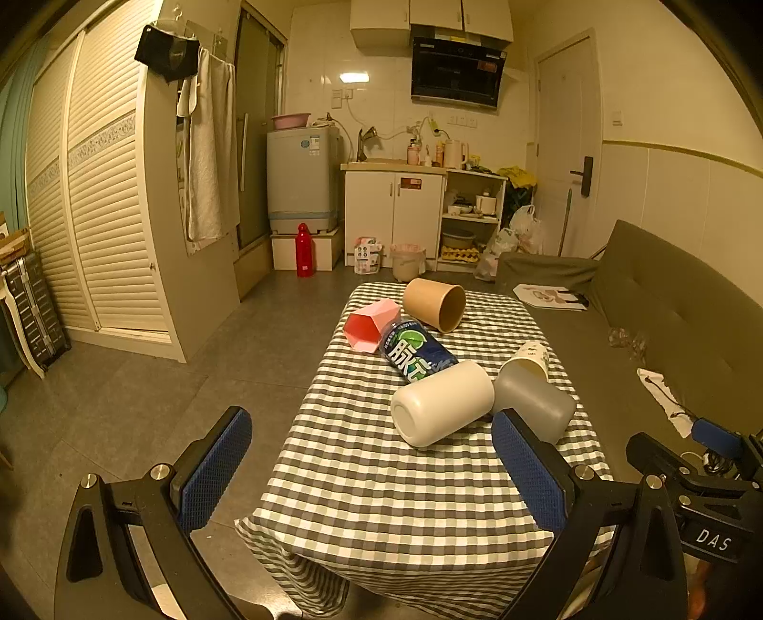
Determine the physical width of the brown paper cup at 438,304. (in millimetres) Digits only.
74
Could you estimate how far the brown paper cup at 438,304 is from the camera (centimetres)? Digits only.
46.6
